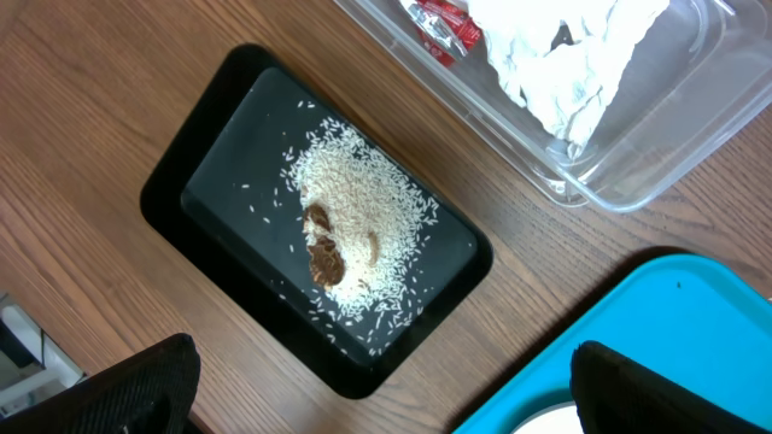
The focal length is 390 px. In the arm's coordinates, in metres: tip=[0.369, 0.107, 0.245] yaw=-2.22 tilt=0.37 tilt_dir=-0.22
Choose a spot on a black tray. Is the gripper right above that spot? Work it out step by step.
Black tray: pixel (247, 121)
Spot straight below the gripper: (432, 225)
Error right in the image ≈ -0.168 m
Error up in the image ≈ 0.089 m
Image right, in the arm's axes = (cos(yaw), sin(yaw)) = (cos(-2.22), sin(-2.22)) = (-0.605, -0.797)
Image up, in the arm's axes = (-sin(yaw), cos(yaw)) = (0.797, -0.605)
Move = error right × image right + error up × image up = -0.168 × (-0.605, -0.797) + 0.089 × (0.797, -0.605) = (0.173, 0.080) m
Target = tip + move = (0.369, 0.107) + (0.173, 0.080) = (0.542, 0.187) m
Length of the move = √(0.173² + 0.080²) = 0.191 m
Lined up (within 0.02 m)? 0.191 ≥ 0.02, so no
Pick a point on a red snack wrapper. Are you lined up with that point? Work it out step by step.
Red snack wrapper: pixel (456, 23)
Spot straight below the gripper: (432, 225)
Error right in the image ≈ 0.015 m
Error up in the image ≈ 0.147 m
Image right, in the arm's axes = (cos(yaw), sin(yaw)) = (cos(-2.22), sin(-2.22)) = (-0.605, -0.797)
Image up, in the arm's axes = (-sin(yaw), cos(yaw)) = (0.797, -0.605)
Move = error right × image right + error up × image up = 0.015 × (-0.605, -0.797) + 0.147 × (0.797, -0.605) = (0.108, -0.101) m
Target = tip + move = (0.369, 0.107) + (0.108, -0.101) = (0.477, 0.006) m
Length of the move = √(0.108² + (-0.101)²) = 0.148 m
Lined up (within 0.02 m)? 0.148 ≥ 0.02, so no
